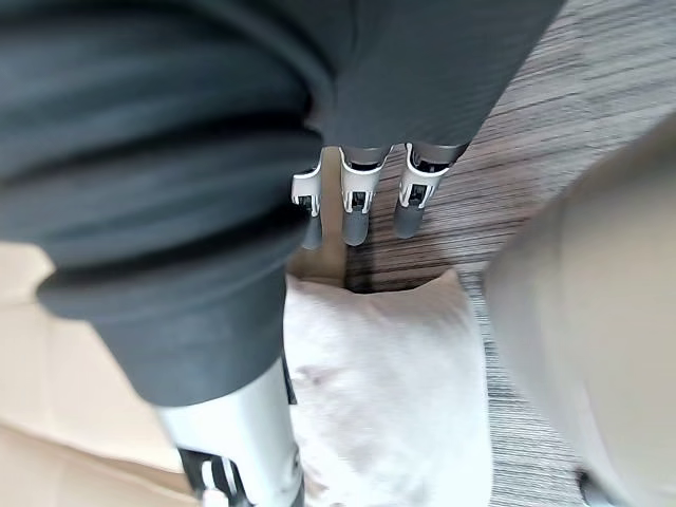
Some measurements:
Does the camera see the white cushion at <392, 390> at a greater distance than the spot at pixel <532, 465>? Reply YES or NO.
NO.

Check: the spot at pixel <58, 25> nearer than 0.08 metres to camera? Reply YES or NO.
YES.

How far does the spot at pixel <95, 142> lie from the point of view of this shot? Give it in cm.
4.3 centimetres.

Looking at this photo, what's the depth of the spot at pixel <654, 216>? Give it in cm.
7.1 centimetres.

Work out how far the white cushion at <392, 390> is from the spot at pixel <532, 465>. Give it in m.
0.387 metres.

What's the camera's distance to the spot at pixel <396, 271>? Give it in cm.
61.4 centimetres.

